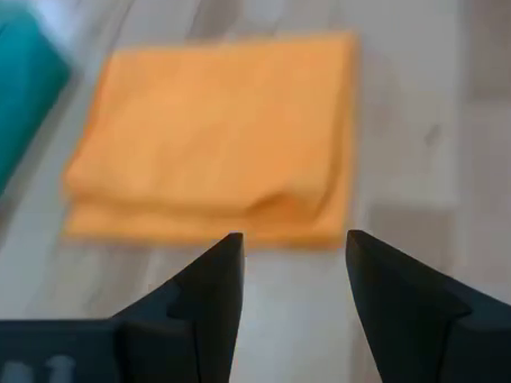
Q: lateral offset of the orange towel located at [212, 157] from the end effector's fingertips.
left: 4.2 centimeters
